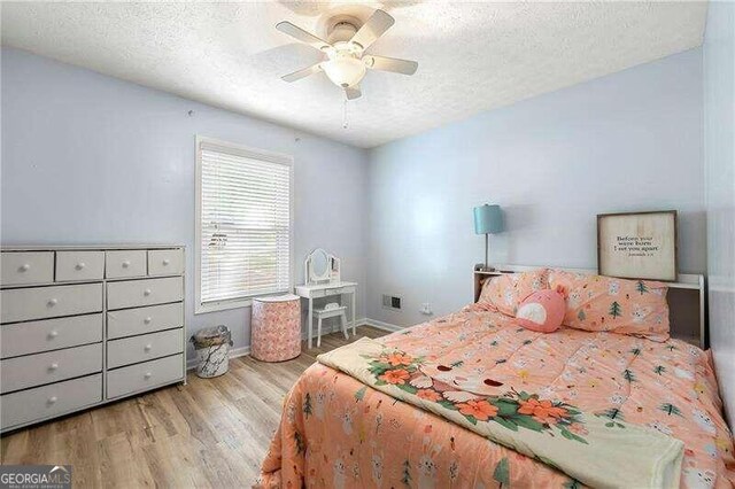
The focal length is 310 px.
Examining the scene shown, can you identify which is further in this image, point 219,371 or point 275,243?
point 275,243

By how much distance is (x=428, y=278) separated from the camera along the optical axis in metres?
3.83

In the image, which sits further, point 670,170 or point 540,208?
point 540,208

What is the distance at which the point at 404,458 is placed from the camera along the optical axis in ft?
3.60

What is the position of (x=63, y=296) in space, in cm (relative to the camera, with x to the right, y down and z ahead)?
(-201, 35, 208)

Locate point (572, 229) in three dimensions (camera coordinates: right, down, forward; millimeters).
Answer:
(1793, -136, 2744)

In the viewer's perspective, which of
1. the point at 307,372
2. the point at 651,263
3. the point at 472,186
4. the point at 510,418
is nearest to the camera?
the point at 510,418

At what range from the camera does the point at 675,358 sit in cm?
165

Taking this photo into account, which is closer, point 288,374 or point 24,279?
point 24,279

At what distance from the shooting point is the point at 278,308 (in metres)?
3.15

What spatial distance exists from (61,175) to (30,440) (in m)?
1.77

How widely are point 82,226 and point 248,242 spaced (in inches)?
52.9

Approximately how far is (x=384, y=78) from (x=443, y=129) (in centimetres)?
135

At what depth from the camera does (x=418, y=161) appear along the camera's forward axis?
3.95 m

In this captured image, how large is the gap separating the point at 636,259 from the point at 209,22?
336 centimetres

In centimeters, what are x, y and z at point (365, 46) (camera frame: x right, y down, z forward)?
(-1, -116, 184)

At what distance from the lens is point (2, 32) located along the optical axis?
80.0 inches

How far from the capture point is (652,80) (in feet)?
7.82

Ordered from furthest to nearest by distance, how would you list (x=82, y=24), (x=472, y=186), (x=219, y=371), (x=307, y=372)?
(x=472, y=186) > (x=219, y=371) > (x=82, y=24) > (x=307, y=372)

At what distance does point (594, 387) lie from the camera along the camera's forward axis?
135 cm

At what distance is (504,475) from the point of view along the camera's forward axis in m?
0.88

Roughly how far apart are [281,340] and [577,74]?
3525mm

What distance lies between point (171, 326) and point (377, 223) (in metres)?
2.76
